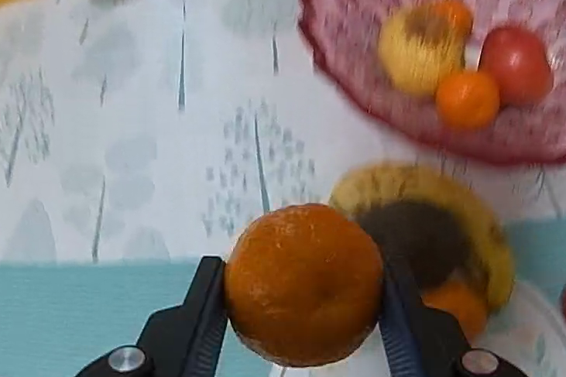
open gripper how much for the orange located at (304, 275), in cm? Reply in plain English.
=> Probably around 3.6 centimetres.
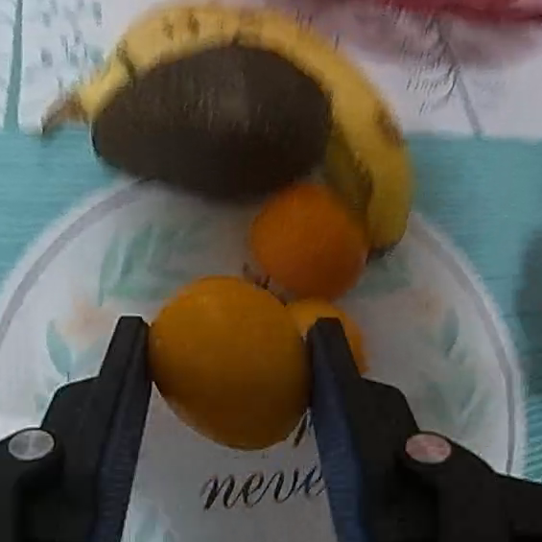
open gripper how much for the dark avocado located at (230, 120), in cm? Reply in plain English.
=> Probably around 5.1 centimetres.
